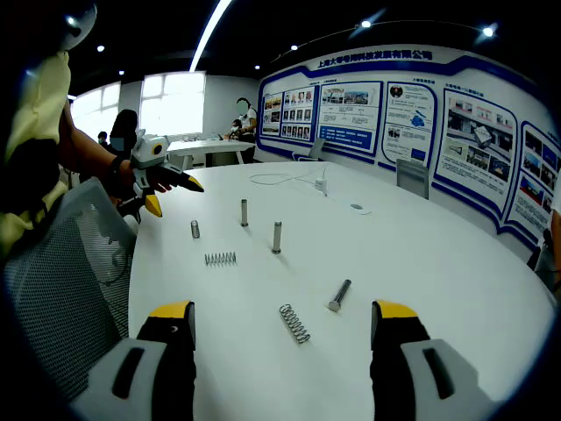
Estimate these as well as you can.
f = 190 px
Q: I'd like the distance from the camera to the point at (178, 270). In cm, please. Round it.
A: 25 cm
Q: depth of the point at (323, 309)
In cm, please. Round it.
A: 22 cm
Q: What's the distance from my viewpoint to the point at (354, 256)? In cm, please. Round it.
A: 32 cm
